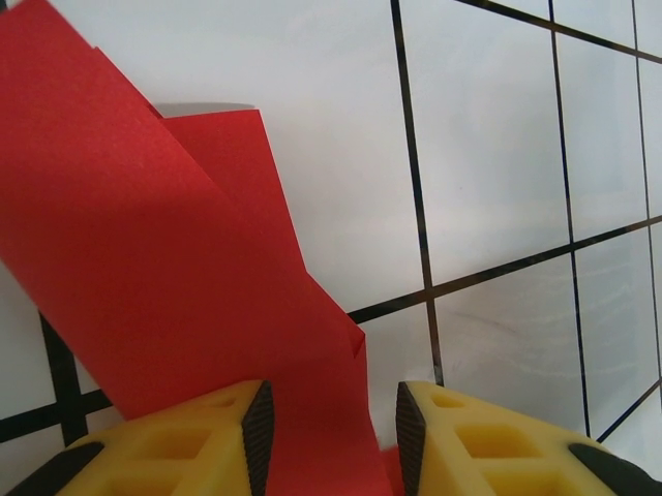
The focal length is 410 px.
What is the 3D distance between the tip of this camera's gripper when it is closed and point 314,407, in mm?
9

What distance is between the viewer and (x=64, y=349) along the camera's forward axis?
0.07 metres

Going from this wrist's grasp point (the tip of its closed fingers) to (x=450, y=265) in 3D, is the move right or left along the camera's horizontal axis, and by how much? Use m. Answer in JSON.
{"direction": "right", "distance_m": 0.040}

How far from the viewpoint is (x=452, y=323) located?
0.456 ft

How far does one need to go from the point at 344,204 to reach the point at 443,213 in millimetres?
41

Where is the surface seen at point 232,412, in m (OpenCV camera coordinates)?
(-0.018, 0.030, 0.074)

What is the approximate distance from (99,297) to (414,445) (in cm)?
6.7

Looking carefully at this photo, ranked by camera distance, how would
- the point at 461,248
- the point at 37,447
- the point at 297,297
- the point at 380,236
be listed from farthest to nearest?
the point at 461,248 > the point at 380,236 > the point at 297,297 > the point at 37,447

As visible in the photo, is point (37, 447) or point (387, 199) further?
point (387, 199)

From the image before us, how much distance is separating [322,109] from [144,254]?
60 millimetres

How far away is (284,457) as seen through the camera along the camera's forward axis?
0.10 meters

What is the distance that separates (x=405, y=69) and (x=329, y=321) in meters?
0.08

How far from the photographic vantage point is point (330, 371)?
4.03 inches

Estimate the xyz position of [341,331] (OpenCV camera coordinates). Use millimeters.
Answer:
(3, 21, 106)

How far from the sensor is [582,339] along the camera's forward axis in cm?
19.5

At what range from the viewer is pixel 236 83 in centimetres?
9.5

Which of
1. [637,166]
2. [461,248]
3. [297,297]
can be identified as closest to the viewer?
[297,297]

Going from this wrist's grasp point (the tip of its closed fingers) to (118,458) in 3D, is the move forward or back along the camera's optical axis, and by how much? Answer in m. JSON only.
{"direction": "back", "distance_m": 0.033}

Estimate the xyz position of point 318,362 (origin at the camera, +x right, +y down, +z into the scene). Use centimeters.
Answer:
(-0.3, 2.7, 10.0)

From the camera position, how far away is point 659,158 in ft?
0.85

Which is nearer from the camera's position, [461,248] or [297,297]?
[297,297]

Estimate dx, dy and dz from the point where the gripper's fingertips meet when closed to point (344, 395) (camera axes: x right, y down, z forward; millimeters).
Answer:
(3, 3, 11)

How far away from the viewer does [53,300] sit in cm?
7.1

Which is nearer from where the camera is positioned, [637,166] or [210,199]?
[210,199]

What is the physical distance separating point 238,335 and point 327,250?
0.03 m

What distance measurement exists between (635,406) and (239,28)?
27.8cm

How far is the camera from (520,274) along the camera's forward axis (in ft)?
0.54
